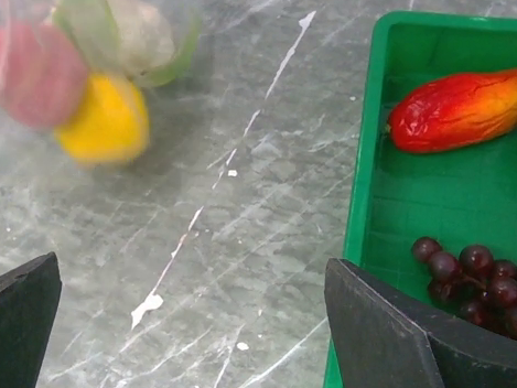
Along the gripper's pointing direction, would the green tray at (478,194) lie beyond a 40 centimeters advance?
No
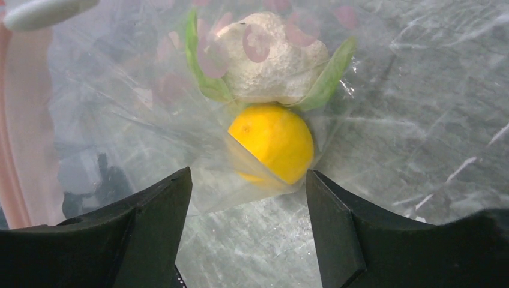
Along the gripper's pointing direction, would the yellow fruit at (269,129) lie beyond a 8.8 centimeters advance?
No
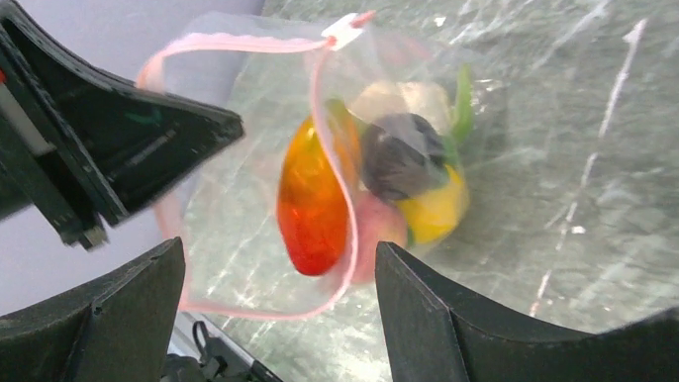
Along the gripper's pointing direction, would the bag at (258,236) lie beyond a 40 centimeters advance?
No
